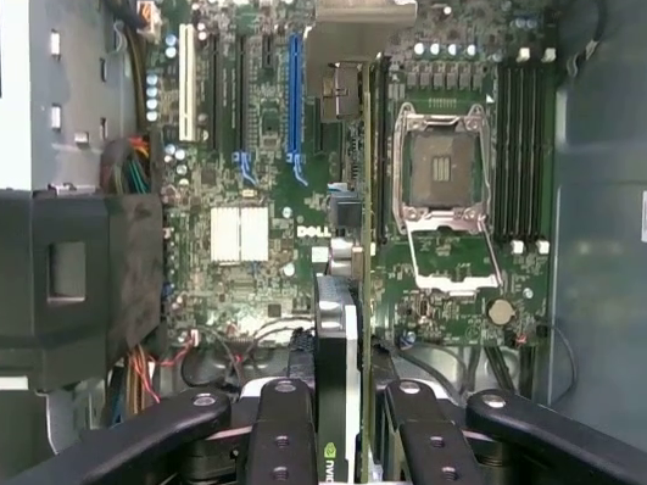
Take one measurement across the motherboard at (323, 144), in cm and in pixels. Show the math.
Actual span: about 30.4 cm
Opposite edges: (163, 144), (551, 144)
Span in pixels = 551 - 163 = 388 px
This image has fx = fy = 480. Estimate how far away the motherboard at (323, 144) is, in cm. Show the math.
Distance = focal length * actual span / span in pixels = 480 * 30.4 / 388 = 37.6 cm
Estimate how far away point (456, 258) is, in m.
0.383
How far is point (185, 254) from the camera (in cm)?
37.6
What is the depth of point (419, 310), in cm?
38.0
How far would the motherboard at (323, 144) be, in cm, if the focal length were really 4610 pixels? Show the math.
Distance = focal length * actual span / span in pixels = 4610 * 30.4 / 388 = 361.2 cm
